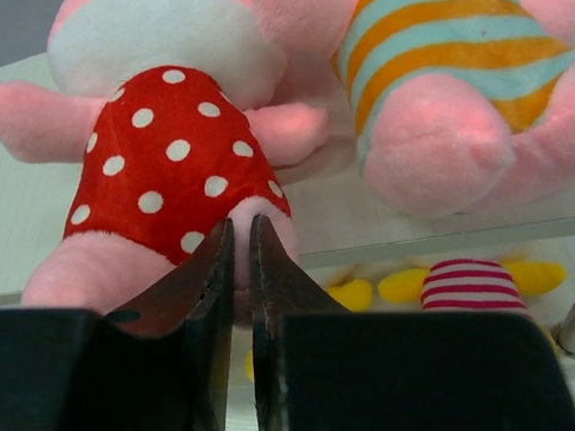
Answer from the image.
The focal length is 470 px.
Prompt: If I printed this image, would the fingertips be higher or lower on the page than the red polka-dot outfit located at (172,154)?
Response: The fingertips are lower in the image.

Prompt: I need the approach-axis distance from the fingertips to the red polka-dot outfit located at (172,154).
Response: Around 25 millimeters to go.

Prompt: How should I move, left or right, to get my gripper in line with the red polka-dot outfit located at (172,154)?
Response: Looks like left.

